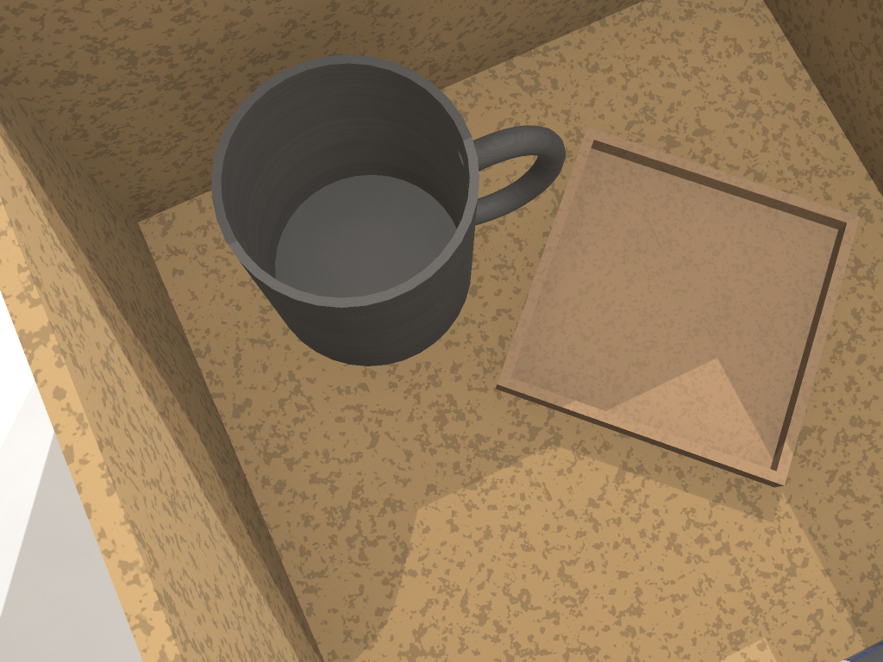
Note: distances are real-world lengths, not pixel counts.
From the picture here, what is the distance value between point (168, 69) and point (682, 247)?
0.690ft

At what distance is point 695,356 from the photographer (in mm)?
382

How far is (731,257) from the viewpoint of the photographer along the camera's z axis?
39.0 cm

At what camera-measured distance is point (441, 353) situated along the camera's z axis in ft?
1.26

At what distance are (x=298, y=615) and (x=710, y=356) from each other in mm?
188

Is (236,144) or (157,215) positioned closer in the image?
(236,144)

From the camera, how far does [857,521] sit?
37.0 centimetres

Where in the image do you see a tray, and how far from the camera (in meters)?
(681, 307), 0.386 meters

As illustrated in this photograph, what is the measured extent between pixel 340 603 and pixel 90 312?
0.536ft

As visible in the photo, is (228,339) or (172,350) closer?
(172,350)

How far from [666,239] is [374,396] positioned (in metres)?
0.14

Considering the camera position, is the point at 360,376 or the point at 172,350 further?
the point at 360,376

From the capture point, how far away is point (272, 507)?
37.3cm

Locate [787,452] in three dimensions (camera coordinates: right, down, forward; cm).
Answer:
(13.2, 4.6, 36.4)

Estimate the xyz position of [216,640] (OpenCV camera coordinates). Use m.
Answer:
(-0.055, 0.075, 0.233)

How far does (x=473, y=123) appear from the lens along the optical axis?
0.41m

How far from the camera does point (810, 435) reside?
1.239ft

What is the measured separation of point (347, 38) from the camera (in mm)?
339
